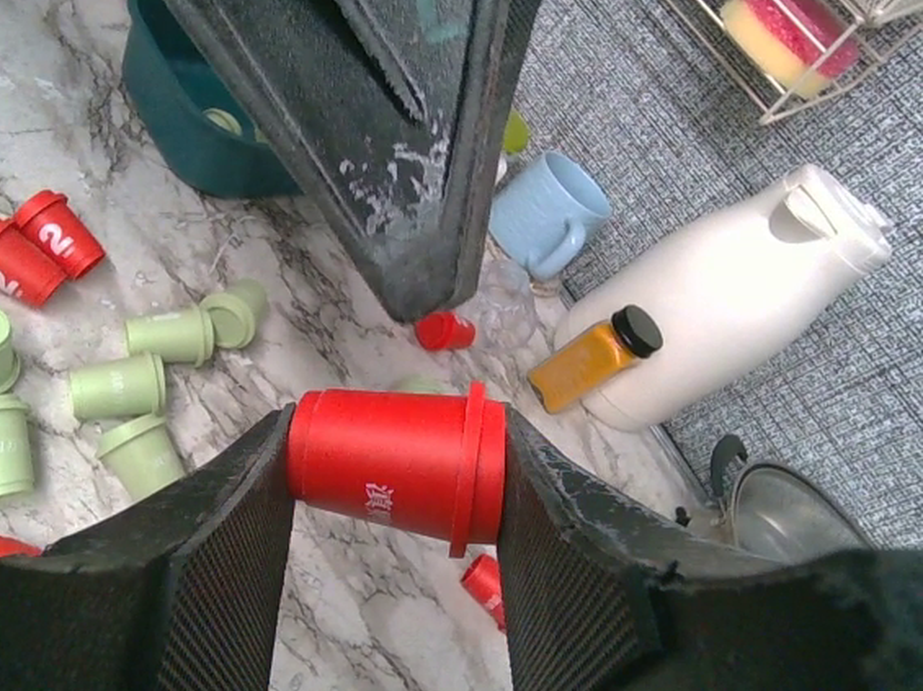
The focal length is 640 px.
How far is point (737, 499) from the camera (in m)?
0.497
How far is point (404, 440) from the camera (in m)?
0.124
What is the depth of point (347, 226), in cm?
11.8
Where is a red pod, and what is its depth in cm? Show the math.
Pixel: (46, 218)
Opposite edges: (31, 198), (86, 272)
Span in the image = √((86 − 31)² + (272 − 198)²) = 92 px
Actual span ≈ 4.6 cm
Distance from the camera = focal length × actual span ÷ span in the image = 640 × 4.6 ÷ 92 = 32.0 cm
